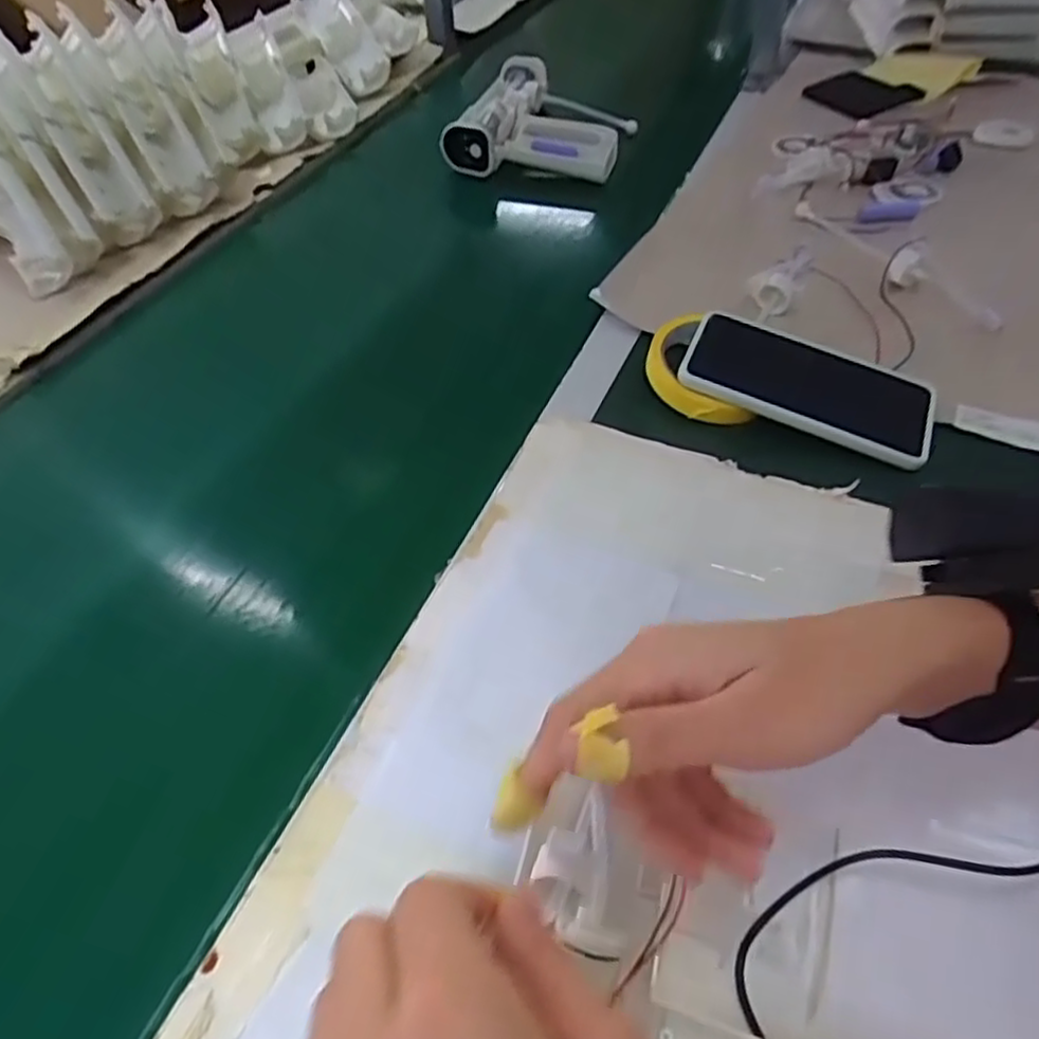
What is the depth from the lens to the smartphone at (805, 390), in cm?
50.9
